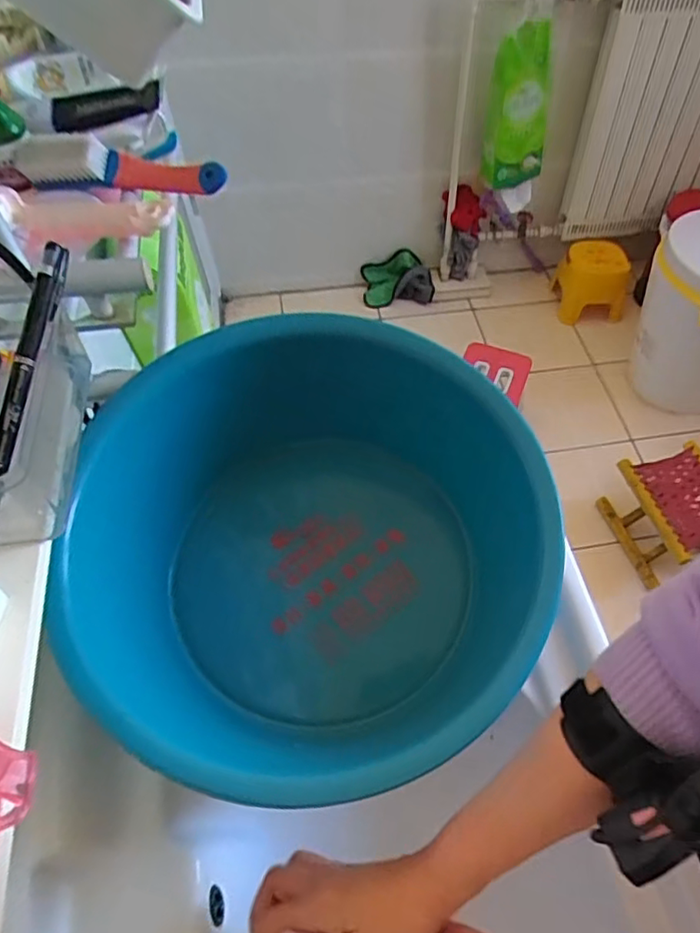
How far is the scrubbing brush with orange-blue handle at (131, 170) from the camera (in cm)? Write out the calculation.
Edge pixels: (12, 160), (225, 169)
Actual span ≈ 15.7 cm
Apparent span = sqrt((225 - 12)^2 + (169 - 160)^2) = 213 px
Focal length ≈ 600 px
Distance from the camera = focal length * actual span / apparent span = 600 * 15.7 / 213 = 44.2 cm
